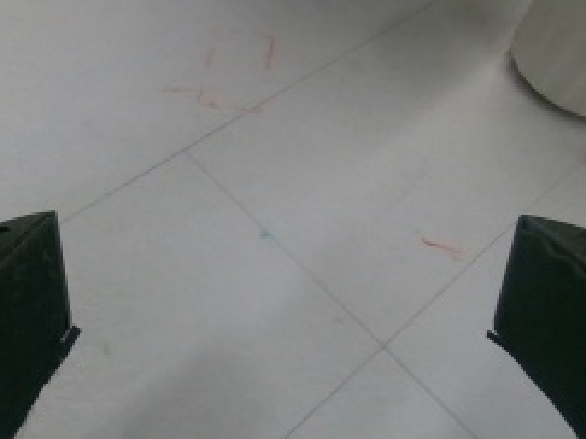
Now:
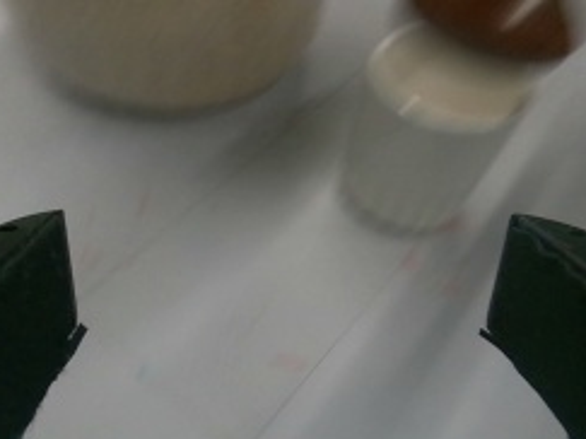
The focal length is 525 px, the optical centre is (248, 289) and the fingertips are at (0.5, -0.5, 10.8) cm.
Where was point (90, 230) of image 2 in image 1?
[206, 75]
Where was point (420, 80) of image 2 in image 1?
out of view
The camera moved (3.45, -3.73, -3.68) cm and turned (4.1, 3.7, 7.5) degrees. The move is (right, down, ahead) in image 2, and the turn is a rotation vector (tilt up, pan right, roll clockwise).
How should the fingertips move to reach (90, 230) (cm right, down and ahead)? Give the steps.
In image 1: (206, 75)
Lens distortion: small
Corrected for the turn = (206, 75) rotated by (-4.1, -3.7, -7.5) degrees = (148, 125)
Disparity in y = 125 - 230 = -105 px
Pixels from centre = 125 - 289 = -164 px
Depth = (focal length * move down - pixels from centre * move ahead) / disparity = (525 * (-3.73) - (-164) * (-3.68)) / (-105) = (-1958.25 - 603.52) / (-105) = -2561.77 / (-105) = 24.4 cm
Right of the camera = (x - centre x) * depth / focal length = (90 - 248) * 24.4 / 525 = -7.3 cm
Down from the camera = (y - centre y) * depth / focal length = (230 - 289) * 24.4 / 525 = -2.7 cm
Offset = (right, down, depth) - fingertips = (-7.3, -2.7, 24.4) - (0.5, -0.5, 10.8) = (-7.8, -2.2, 13.6) cm
Between the fingers? no
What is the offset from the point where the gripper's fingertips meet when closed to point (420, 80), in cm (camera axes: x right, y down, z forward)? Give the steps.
In image 1: out of view, so can't triangulate
Depth by eye ~ 21.2 cm
Right of the camera = (x - centre x) * depth / focal length = (420 - 248) * 21.2 / 525 = 6.9 cm
Down from the camera = (y - centre y) * depth / focal length = (80 - 289) * 21.2 / 525 = -8.4 cm
Offset = (right, down, depth) - fingertips = (6.9, -8.4, 21.2) - (0.5, -0.5, 10.8) = (6.4, -7.9, 10.4) cm
Between the fingers? no
